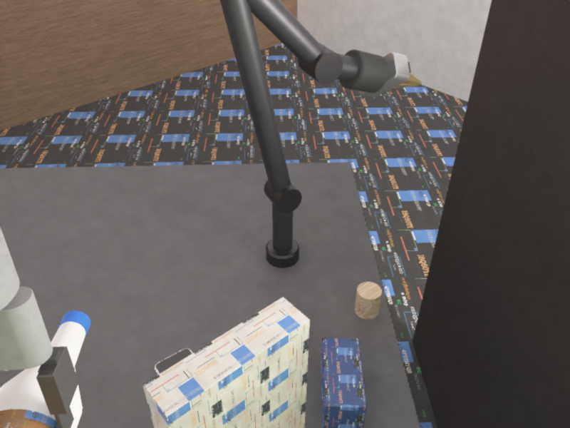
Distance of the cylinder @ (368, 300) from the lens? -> 99.6 cm
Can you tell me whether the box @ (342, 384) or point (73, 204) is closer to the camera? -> the box @ (342, 384)
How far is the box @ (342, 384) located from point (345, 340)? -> 8.7 cm
